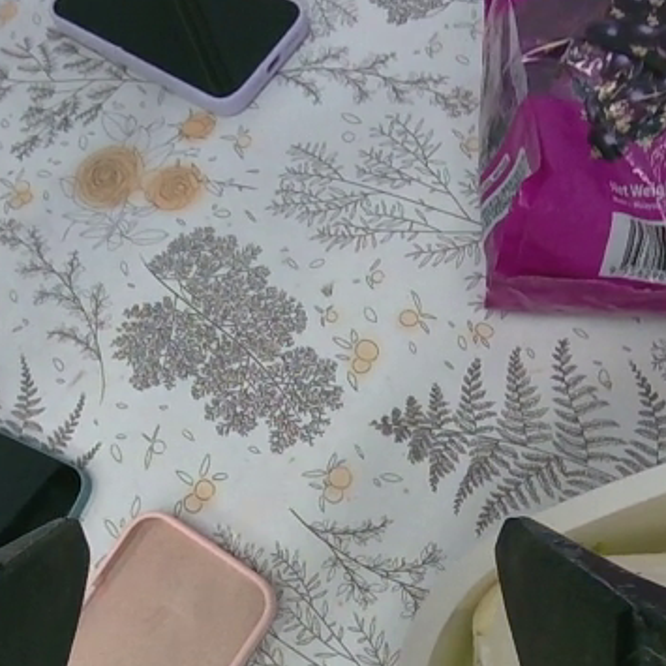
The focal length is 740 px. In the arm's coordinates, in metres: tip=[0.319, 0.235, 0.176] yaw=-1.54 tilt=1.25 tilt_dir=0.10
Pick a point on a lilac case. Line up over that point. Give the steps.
Lilac case: pixel (231, 104)
Going straight down, the gripper lands at: (376, 635)
Offset right in the image ≈ -0.061 m
Offset up in the image ≈ 0.269 m
Image right, in the arm's axes = (cos(yaw), sin(yaw)) = (cos(-1.54), sin(-1.54)) = (0.031, -1.000)
Image up, in the arm's axes = (-sin(yaw), cos(yaw)) = (1.000, 0.031)
Move = offset right * image right + offset up * image up = -0.061 * (0.031, -1.000) + 0.269 * (1.000, 0.031) = (0.267, 0.069) m
Goal = tip + move = (0.319, 0.235) + (0.267, 0.069) = (0.586, 0.304) m
Length of the move = sqrt(0.267^2 + 0.069^2) = 0.276 m
Already lined up (within 0.02 m)? 0.276 >= 0.02, so no
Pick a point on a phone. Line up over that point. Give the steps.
Phone: pixel (209, 44)
Going straight down, the gripper lands at: (376, 635)
Offset right in the image ≈ -0.073 m
Offset up in the image ≈ 0.307 m
Image right, in the arm's axes = (cos(yaw), sin(yaw)) = (cos(-1.54), sin(-1.54)) = (0.031, -1.000)
Image up, in the arm's axes = (-sin(yaw), cos(yaw)) = (1.000, 0.031)
Move = offset right * image right + offset up * image up = -0.073 * (0.031, -1.000) + 0.307 * (1.000, 0.031) = (0.305, 0.083) m
Goal = tip + move = (0.319, 0.235) + (0.305, 0.083) = (0.624, 0.318) m
Length of the move = sqrt(0.305^2 + 0.083^2) = 0.316 m
Already lined up (within 0.02 m)? 0.316 >= 0.02, so no
